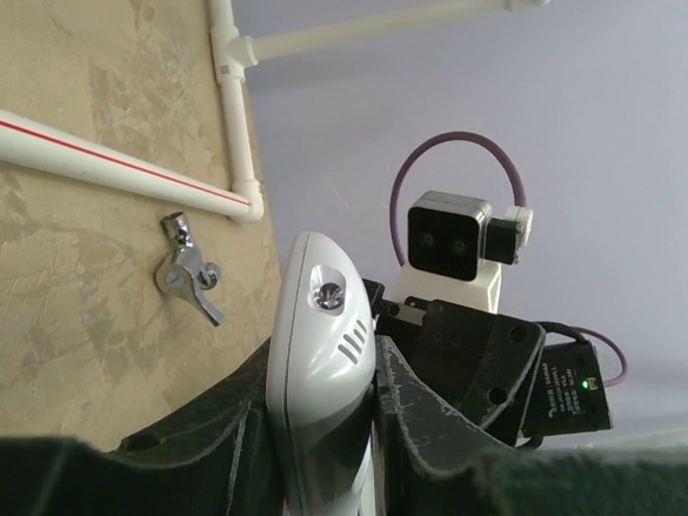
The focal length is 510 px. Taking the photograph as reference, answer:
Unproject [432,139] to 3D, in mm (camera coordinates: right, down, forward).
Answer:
(133, -178, 757)

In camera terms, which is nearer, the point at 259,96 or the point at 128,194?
the point at 128,194

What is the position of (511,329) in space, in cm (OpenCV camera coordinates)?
(7.9, 3.4, 23.7)

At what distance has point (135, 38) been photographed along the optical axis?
17.06 inches

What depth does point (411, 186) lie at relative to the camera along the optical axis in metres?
0.781

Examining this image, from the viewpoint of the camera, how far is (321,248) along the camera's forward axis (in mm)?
116

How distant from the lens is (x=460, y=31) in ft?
2.456

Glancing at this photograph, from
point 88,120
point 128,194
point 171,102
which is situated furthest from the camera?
point 171,102

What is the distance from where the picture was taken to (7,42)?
29.0 cm

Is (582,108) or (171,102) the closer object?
(171,102)

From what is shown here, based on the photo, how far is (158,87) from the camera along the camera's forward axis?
46.2 cm

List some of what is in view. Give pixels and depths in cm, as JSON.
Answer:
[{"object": "remote", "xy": [322, 315], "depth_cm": 10.7}]

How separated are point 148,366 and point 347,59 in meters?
0.572

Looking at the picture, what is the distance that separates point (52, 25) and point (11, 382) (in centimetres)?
22.7

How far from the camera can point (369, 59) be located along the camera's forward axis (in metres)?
0.769

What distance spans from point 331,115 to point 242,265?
30.8 cm

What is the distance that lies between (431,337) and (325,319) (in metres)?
0.161

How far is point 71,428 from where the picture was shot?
0.290 metres
